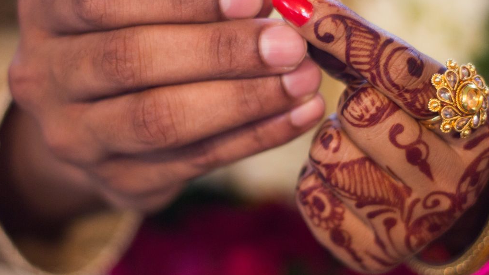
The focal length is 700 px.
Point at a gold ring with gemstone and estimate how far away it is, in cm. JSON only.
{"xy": [458, 100], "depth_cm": 21.1}
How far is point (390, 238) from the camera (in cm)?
23.0
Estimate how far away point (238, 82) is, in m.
0.23
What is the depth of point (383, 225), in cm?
22.9
